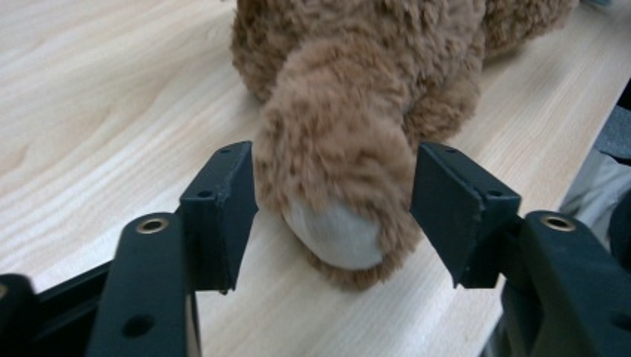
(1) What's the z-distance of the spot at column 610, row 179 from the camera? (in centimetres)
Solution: 28.0
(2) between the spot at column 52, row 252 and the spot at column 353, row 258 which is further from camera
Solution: spot at column 52, row 252
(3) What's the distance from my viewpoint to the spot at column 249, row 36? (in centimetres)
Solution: 19.2
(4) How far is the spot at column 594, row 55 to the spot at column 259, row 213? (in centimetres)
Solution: 33.7
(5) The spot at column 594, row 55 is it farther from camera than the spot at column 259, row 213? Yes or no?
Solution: Yes.
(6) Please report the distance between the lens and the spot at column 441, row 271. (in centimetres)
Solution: 17.2
